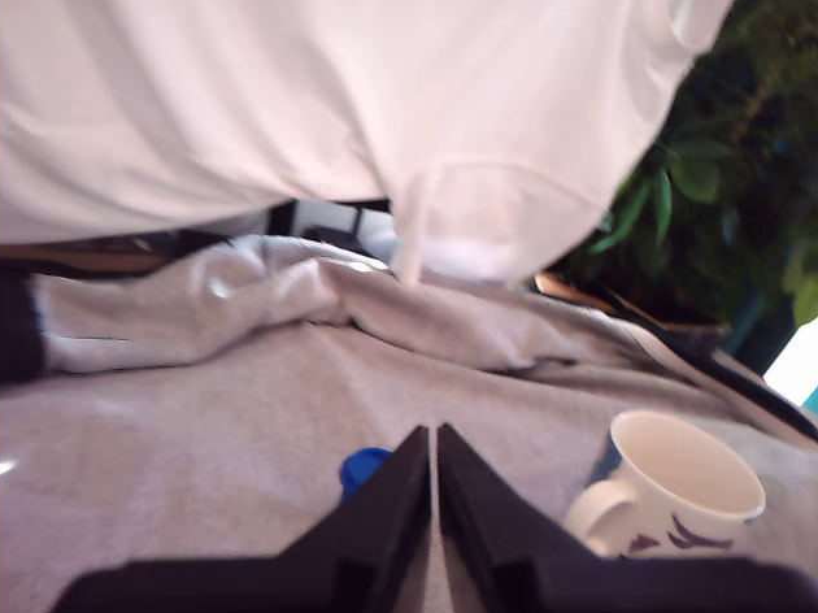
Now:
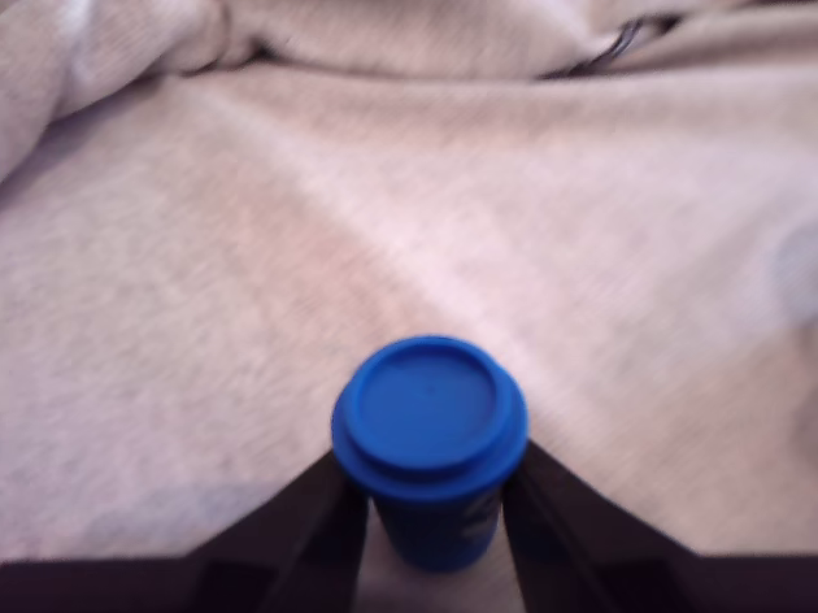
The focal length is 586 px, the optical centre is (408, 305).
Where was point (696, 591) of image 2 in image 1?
on the gripper
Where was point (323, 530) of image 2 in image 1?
on the gripper
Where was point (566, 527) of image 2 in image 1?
on the gripper
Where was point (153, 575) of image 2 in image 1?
on the gripper
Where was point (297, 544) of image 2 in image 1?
on the gripper
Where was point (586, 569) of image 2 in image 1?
on the gripper
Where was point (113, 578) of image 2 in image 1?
on the gripper
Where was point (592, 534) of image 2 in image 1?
on the gripper
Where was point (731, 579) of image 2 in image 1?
on the gripper
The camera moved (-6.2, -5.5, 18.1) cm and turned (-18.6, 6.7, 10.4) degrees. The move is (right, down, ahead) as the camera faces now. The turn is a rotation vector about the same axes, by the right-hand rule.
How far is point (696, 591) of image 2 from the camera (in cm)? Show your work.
Match in image 1: it moves with the camera, so can't triangulate
Estimated depth ≈ 5.3 cm
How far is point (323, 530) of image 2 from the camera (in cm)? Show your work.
Match in image 1: it moves with the camera, so can't triangulate
Estimated depth ≈ 9.4 cm
